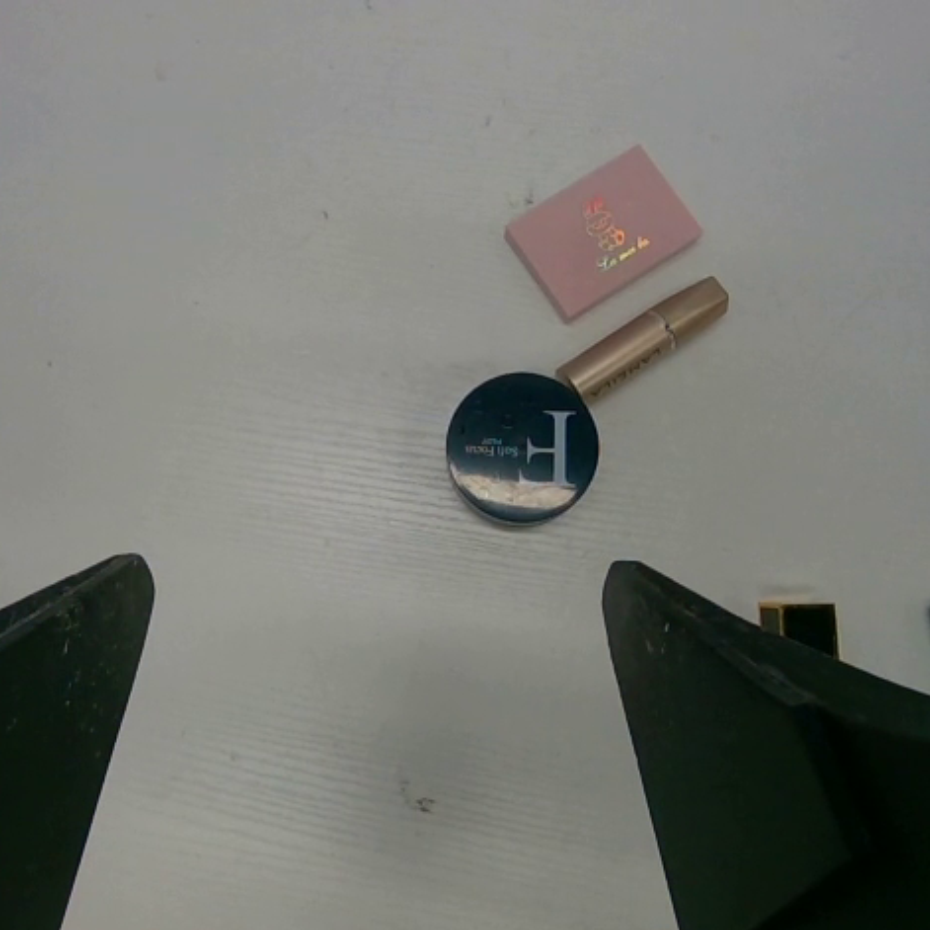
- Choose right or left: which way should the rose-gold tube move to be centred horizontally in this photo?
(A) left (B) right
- A
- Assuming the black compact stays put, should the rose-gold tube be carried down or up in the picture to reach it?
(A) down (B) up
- A
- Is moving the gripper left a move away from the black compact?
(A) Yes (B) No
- A
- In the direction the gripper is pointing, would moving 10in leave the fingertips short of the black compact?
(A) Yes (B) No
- B
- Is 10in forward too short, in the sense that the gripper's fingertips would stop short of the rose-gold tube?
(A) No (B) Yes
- A
